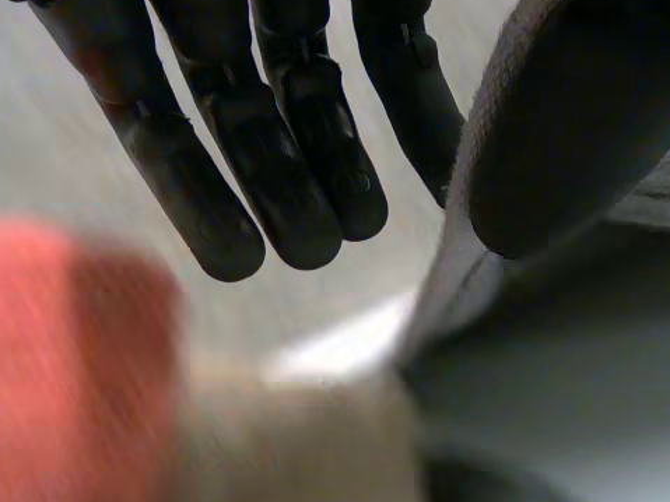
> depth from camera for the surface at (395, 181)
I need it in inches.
That's 21.4 inches.
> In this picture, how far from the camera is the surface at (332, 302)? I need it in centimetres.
It's 54.2 centimetres away.
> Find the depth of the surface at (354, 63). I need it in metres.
0.528 metres.
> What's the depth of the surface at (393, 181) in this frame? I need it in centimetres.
I'd estimate 54.4 centimetres.
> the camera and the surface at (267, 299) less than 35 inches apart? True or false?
true
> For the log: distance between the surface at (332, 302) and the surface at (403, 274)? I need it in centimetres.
I'd say 7.8 centimetres.
